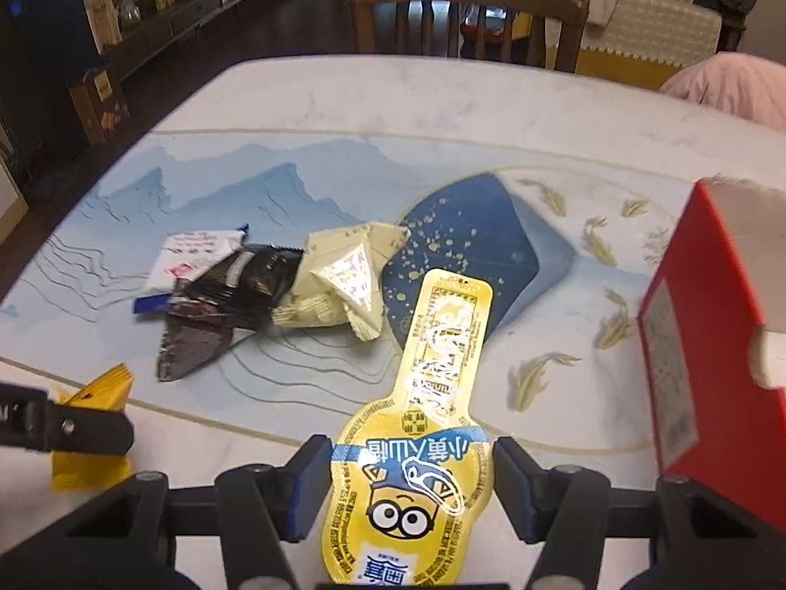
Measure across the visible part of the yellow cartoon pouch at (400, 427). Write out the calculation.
Real size ≈ 4.2 cm
Edges: (349, 421), (487, 437)
Size in pixels = √((487 - 349)² + (437 - 421)²) = 139 px
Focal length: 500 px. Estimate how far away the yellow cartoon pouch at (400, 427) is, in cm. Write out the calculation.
Depth = focal length × real size / size in pixels = 500 × 4.2 / 139 = 15.1 cm
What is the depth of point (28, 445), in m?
0.112
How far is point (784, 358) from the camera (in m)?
0.271
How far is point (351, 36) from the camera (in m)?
2.523
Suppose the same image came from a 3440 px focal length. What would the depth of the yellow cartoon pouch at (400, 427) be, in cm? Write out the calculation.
Depth = focal length × real size / size in pixels = 3440 × 4.2 / 139 = 103.9 cm
